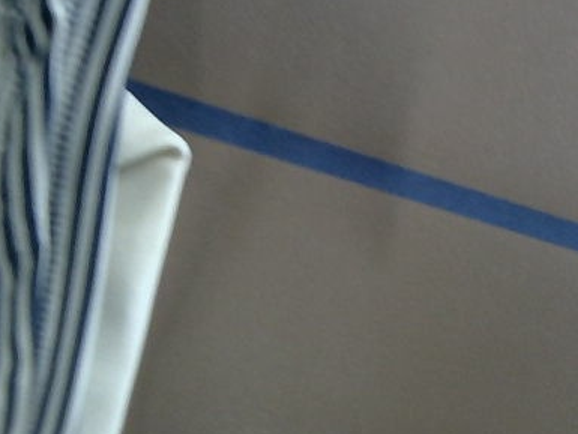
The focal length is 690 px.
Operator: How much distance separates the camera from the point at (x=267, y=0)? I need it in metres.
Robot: It's roughly 0.212 metres from the lens.
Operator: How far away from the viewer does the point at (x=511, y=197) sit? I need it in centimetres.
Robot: Looks like 24.2 centimetres.
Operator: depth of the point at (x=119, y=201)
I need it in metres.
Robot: The camera is 0.205 metres from the point at (x=119, y=201).
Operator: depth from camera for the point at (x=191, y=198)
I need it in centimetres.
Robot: 21.7 centimetres.
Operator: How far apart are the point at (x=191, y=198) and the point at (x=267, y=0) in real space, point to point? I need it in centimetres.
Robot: It's about 6.5 centimetres.
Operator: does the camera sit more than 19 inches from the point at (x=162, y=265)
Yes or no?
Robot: no
